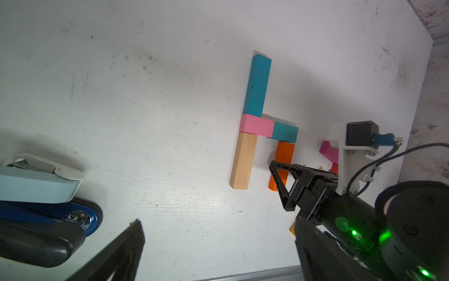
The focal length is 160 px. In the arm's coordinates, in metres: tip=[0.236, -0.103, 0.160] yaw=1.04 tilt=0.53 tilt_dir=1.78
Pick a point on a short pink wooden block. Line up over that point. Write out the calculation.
Short pink wooden block: at (255, 125)
Spot straight below the gripper: (181, 162)
Offset right in the picture ≈ 0.118 m
Offset up in the picture ≈ 0.051 m
Picture right, in the arm's axes = (cos(yaw), sin(yaw)) = (cos(1.04), sin(1.04)) = (0.506, 0.862)
Picture up, in the arm's axes = (-sin(yaw), cos(yaw)) = (-0.862, 0.506)
Move = offset right * picture right + offset up * picture up = 0.118 * (0.506, 0.862) + 0.051 * (-0.862, 0.506) = (0.016, 0.128) m
New position = tip + move = (0.236, -0.103) + (0.016, 0.128) = (0.252, 0.025) m
Length of the move = sqrt(0.016^2 + 0.128^2) = 0.129 m
Lined up before the move (within 0.02 m)? 0.129 >= 0.02, so no
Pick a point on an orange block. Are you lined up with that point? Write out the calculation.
Orange block: at (286, 147)
Spot straight below the gripper: (181, 162)
Offset right in the picture ≈ 0.192 m
Offset up in the picture ≈ 0.011 m
Picture right, in the arm's axes = (cos(yaw), sin(yaw)) = (cos(1.04), sin(1.04)) = (0.506, 0.862)
Picture up, in the arm's axes = (-sin(yaw), cos(yaw)) = (-0.862, 0.506)
Move = offset right * picture right + offset up * picture up = 0.192 * (0.506, 0.862) + 0.011 * (-0.862, 0.506) = (0.088, 0.171) m
New position = tip + move = (0.236, -0.103) + (0.088, 0.171) = (0.324, 0.068) m
Length of the move = sqrt(0.088^2 + 0.171^2) = 0.192 m
Lined up (within 0.02 m)? 0.192 >= 0.02, so no
